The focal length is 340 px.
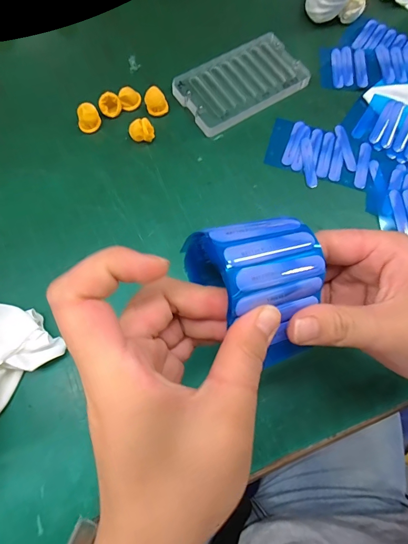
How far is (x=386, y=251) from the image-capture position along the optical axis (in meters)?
0.174

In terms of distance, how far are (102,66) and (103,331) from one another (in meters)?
0.324

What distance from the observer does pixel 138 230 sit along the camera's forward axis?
0.938 feet

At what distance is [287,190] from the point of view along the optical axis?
1.000ft

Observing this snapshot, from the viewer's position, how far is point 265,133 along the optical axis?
12.75 inches

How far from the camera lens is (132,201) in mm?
293

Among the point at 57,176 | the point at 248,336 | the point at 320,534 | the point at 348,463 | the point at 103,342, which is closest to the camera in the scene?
the point at 103,342

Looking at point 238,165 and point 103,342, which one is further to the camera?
point 238,165

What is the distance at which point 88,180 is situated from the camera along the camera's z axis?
0.298 metres

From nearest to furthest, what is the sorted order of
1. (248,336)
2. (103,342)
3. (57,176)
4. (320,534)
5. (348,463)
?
(103,342) < (248,336) < (57,176) < (320,534) < (348,463)

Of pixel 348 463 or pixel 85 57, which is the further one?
pixel 348 463

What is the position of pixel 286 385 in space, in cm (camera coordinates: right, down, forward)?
(6.1, 8.4, 25.2)

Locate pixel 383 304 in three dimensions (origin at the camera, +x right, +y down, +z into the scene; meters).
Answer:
(0.090, 0.016, 0.170)

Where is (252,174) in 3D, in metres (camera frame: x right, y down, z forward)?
(0.044, -0.089, 0.309)

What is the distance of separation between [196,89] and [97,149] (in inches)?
4.32

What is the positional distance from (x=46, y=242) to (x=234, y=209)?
16.1 cm

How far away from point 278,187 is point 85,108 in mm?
185

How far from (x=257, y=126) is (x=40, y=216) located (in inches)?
8.50

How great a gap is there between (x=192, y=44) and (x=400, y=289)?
338mm

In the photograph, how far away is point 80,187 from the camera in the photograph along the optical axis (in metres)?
0.297

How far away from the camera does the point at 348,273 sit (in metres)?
0.195

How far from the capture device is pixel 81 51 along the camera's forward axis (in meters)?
0.343

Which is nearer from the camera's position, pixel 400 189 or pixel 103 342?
pixel 103 342
